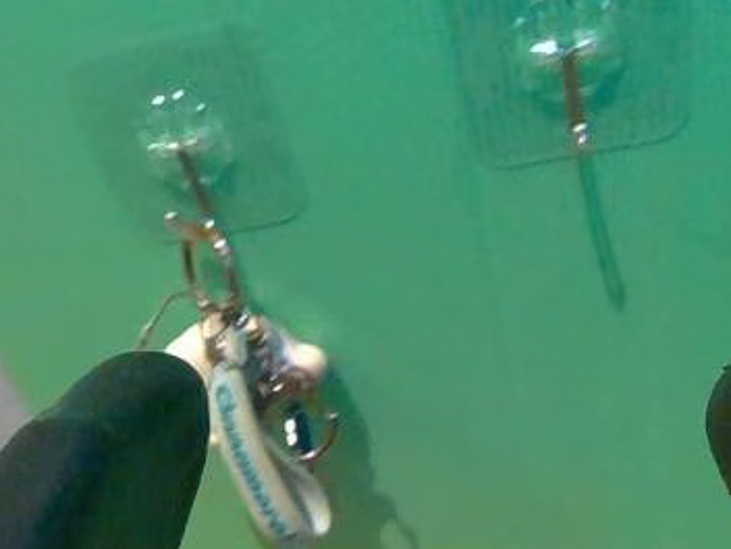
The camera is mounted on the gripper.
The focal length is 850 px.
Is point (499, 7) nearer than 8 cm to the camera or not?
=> No
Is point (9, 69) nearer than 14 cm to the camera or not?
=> No
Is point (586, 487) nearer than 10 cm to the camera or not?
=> No
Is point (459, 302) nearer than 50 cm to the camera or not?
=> Yes
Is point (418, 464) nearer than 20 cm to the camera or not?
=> No
